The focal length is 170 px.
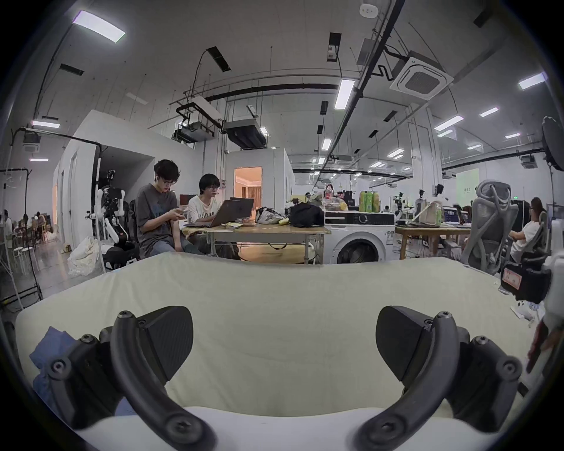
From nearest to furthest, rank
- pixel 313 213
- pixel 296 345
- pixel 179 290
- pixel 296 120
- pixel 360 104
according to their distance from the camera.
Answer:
pixel 296 345 → pixel 179 290 → pixel 313 213 → pixel 360 104 → pixel 296 120

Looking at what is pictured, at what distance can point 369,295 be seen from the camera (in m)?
0.512

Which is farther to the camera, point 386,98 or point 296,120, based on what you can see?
point 296,120

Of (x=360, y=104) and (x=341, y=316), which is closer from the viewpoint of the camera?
(x=341, y=316)

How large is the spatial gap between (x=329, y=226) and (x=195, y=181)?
573.6 centimetres

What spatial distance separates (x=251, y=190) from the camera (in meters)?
6.617

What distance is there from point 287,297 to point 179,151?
19.371ft

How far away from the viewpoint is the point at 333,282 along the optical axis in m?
0.651

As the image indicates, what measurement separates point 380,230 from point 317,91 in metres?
6.121

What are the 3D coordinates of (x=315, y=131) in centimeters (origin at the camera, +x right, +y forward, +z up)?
(158.4, 702.0, 450.8)

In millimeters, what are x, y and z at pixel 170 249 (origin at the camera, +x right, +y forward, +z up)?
(-872, 1110, -182)

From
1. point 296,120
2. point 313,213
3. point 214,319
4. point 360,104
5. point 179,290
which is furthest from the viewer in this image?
point 296,120

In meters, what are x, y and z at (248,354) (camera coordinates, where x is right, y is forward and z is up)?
(-0.070, 0.275, -0.266)

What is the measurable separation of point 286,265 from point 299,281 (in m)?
0.215

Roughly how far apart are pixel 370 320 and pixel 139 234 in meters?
1.607

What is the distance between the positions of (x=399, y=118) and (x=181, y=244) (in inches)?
345.18

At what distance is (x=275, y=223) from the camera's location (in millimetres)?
1265

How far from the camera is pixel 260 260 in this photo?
1.381 meters

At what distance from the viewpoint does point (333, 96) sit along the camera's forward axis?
4.950 m

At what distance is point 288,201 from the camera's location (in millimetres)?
6760

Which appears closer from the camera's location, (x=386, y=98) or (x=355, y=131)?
(x=386, y=98)

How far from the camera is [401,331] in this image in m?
0.060

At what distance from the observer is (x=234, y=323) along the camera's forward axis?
379mm
